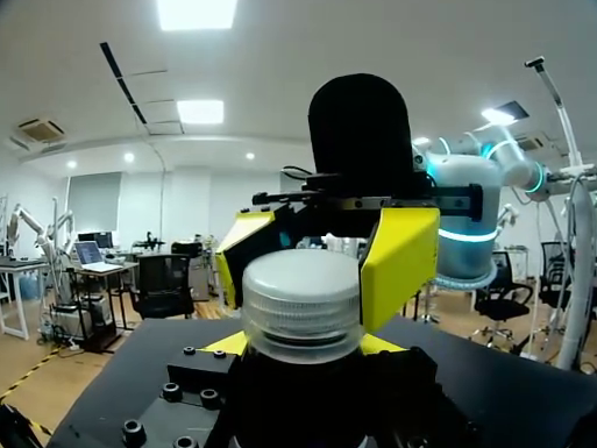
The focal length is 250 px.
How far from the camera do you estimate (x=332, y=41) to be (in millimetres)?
1509

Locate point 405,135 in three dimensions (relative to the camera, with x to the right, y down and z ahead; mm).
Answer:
(71, -60, 146)

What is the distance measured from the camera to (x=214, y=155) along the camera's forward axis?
3.693m

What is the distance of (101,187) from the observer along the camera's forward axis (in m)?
3.664

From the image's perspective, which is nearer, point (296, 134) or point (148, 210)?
point (296, 134)

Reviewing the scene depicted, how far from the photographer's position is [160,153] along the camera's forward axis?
3.284m

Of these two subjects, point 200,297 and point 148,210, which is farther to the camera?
point 148,210

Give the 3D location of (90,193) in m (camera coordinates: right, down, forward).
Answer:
(-4.113, -0.663, 3.566)

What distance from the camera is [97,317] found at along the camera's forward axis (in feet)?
5.807

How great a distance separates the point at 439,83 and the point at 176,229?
4442 mm

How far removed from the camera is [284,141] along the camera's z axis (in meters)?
3.443

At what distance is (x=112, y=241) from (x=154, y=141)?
224.8 cm

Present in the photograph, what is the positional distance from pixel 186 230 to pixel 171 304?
2600 mm

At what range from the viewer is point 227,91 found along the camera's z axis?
84.80 inches

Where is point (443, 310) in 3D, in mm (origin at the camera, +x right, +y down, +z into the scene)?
(2171, 1256, 3049)

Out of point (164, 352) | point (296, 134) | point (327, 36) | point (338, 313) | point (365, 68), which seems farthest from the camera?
point (296, 134)

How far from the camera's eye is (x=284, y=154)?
3.841m

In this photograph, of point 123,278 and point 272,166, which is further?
point 272,166

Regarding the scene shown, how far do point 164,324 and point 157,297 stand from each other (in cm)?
152.5

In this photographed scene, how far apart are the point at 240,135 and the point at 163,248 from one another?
2429 millimetres

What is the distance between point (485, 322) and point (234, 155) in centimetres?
438.1

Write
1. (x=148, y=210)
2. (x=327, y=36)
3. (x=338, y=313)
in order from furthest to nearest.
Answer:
(x=148, y=210), (x=327, y=36), (x=338, y=313)

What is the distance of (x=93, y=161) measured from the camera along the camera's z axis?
3002 millimetres
